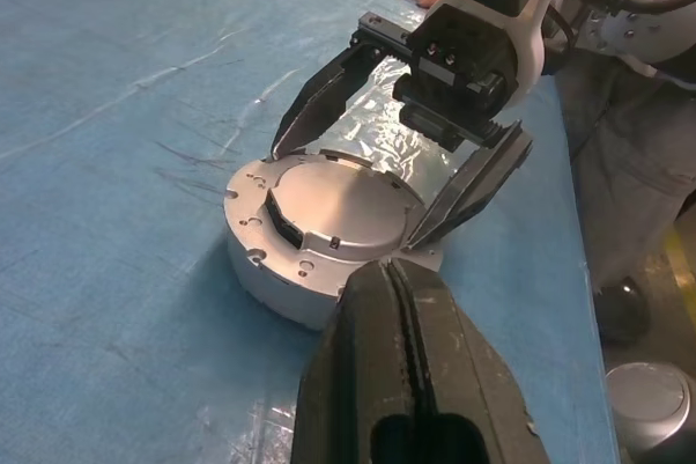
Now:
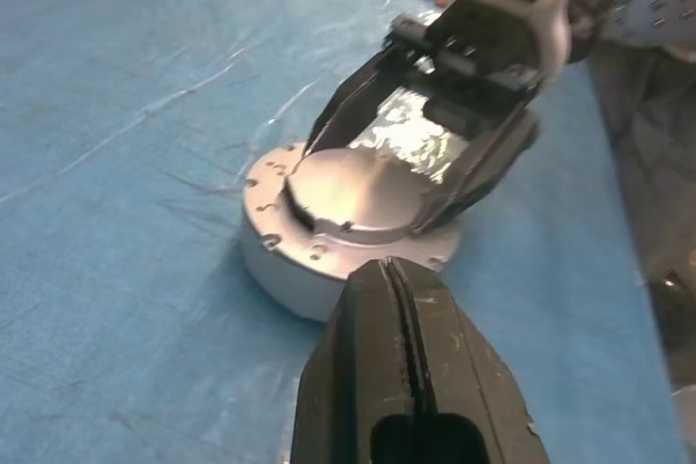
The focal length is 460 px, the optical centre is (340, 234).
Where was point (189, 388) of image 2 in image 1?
[176, 328]
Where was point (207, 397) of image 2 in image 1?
[193, 336]
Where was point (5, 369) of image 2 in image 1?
[9, 303]
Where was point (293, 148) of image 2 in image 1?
moved
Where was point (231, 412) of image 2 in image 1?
[214, 350]
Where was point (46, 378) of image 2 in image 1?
[47, 313]
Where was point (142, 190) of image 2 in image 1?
[135, 155]
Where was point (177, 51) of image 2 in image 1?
[168, 30]
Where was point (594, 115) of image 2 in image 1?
[554, 118]
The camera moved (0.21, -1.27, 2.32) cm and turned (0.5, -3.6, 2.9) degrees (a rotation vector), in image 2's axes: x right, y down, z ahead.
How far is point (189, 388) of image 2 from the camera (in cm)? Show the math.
Match in image 1: (176, 328)
Lens distortion: small
Without the rotation = (176, 328) rotated by (-0.5, 3.6, -2.9) degrees = (213, 338)
Shift in y = 338 - 388 = -50 px
Pixels from centre = 338 - 234 = 104 px
Depth = (focal length * move down - pixels from centre * move ahead) / shift = (460 * (-1.27) - 104 * 2.32) / (-50) = (-584.2 - 241.28) / (-50) = -825.48 / (-50) = 16.5 cm
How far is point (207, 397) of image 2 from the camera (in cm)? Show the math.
Match in image 1: (193, 336)
Lens distortion: small
Without the rotation = (193, 336) rotated by (-0.5, 3.6, -2.9) degrees = (229, 345)
Shift in y = 345 - 397 = -52 px
Pixels from centre = 345 - 234 = 111 px
Depth = (focal length * move down - pixels from centre * move ahead) / shift = (460 * (-1.27) - 111 * 2.32) / (-52) = (-584.2 - 257.52) / (-52) = -841.72 / (-52) = 16.2 cm
